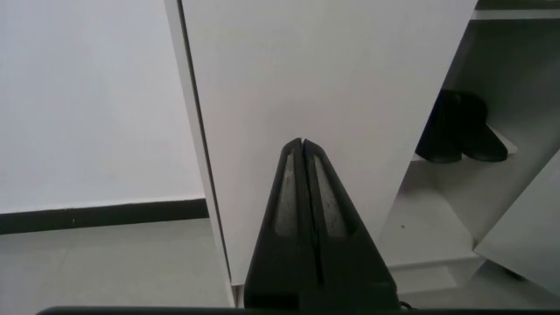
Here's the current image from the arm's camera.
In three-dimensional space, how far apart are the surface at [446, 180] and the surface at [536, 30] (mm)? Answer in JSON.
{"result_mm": 310}
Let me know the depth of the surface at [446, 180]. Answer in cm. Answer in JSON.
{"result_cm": 61.0}
